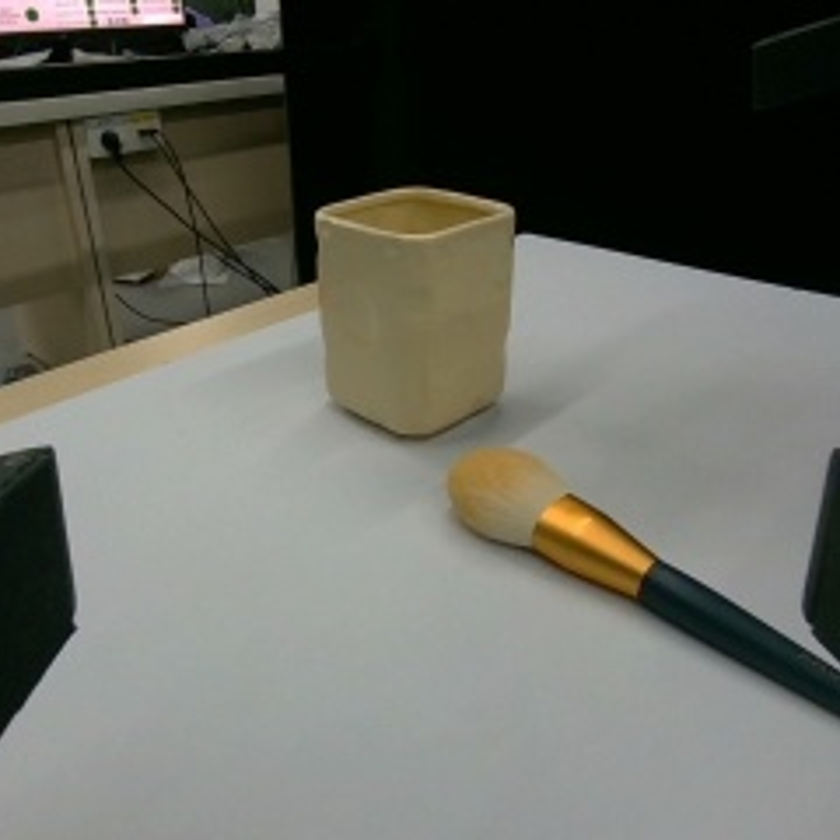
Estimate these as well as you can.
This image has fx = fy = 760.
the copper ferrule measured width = 25 mm
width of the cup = 98 mm
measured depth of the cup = 345 mm
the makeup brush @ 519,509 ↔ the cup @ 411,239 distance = 130 mm
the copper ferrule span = 45 mm
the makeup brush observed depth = 311 mm
